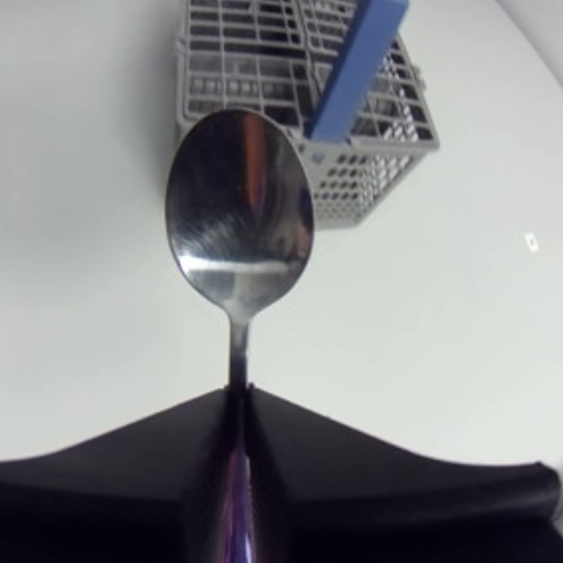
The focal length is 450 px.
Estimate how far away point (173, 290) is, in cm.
30.4
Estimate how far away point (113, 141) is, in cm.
33.3
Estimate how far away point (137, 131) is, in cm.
34.0
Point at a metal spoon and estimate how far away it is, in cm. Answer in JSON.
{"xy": [236, 197], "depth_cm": 10.0}
